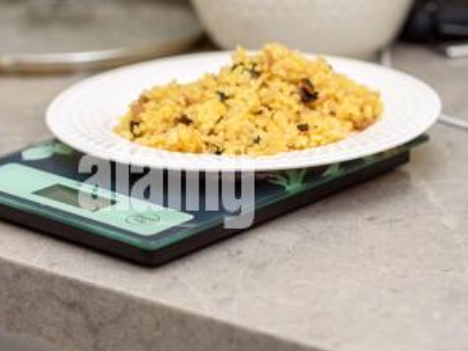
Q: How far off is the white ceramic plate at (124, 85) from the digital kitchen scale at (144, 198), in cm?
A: 14.2
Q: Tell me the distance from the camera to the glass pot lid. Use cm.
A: 142.5
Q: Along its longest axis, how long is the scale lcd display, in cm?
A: 4.5
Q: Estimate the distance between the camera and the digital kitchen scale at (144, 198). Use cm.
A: 108.3
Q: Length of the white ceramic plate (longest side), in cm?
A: 23.0
